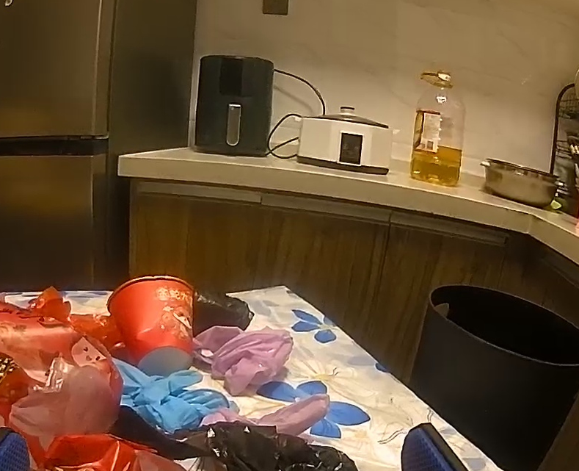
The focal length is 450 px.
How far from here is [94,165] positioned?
0.903 metres

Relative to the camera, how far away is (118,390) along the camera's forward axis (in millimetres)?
252

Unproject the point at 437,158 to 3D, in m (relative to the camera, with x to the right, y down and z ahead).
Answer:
(0.436, -0.234, 1.279)

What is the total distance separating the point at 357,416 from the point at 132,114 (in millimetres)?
932

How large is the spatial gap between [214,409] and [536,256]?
888 millimetres

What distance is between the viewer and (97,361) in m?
0.242

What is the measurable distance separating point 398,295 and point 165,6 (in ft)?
3.268

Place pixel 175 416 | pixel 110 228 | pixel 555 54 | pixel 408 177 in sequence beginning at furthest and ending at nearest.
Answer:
1. pixel 555 54
2. pixel 408 177
3. pixel 110 228
4. pixel 175 416

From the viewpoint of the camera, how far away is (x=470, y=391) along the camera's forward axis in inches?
16.39

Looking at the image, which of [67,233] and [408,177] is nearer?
[67,233]

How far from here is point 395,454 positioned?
0.330 metres

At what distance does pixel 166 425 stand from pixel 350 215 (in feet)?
2.559

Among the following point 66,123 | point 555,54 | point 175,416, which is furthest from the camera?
point 555,54

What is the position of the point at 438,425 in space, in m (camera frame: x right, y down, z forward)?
(0.151, 0.177, 0.398)

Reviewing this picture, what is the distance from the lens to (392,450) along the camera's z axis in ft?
1.107

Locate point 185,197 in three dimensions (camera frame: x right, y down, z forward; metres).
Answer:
(-0.237, -0.091, 1.027)

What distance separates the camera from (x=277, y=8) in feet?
4.695

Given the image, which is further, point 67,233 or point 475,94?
point 475,94

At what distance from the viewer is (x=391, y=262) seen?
1025 mm

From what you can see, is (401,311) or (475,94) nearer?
(401,311)

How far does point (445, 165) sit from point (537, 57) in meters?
0.650

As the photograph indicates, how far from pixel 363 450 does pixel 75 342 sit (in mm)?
232

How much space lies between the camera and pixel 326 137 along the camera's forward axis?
47.59 inches
